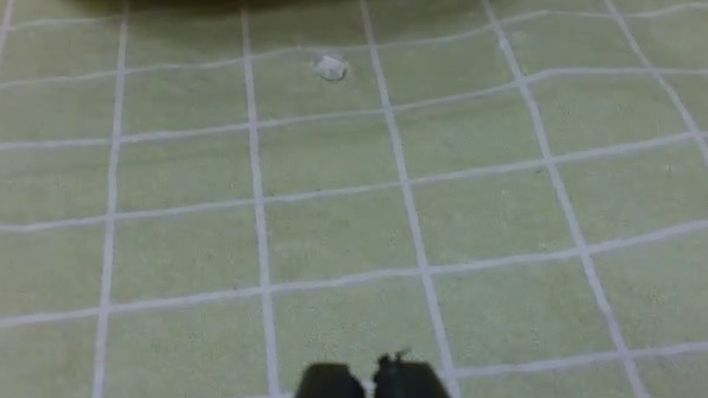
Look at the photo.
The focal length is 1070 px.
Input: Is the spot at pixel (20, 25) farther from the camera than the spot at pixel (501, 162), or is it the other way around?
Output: The spot at pixel (20, 25) is deeper.
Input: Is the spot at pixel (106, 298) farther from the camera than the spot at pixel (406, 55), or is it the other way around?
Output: The spot at pixel (406, 55) is deeper.
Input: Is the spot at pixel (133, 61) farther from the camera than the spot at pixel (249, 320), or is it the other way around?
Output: The spot at pixel (133, 61) is deeper.
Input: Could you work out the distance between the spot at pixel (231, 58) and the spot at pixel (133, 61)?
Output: I get 3.7 centimetres.
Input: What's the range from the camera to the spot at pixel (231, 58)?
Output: Its depth is about 40.4 centimetres.
